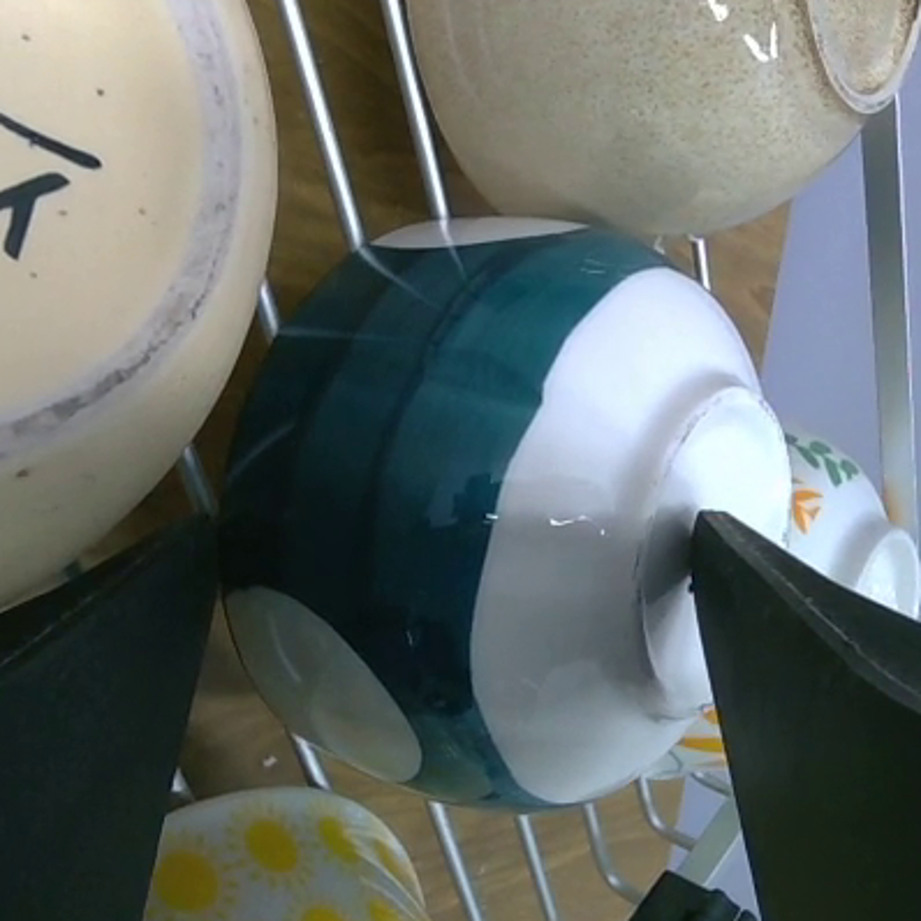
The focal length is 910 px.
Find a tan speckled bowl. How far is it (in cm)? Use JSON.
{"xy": [658, 38], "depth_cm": 15.0}
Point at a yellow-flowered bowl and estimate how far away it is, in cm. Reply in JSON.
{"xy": [274, 873], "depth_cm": 14.7}
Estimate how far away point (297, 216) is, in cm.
19.8
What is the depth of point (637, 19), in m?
0.150
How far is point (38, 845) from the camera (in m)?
0.093
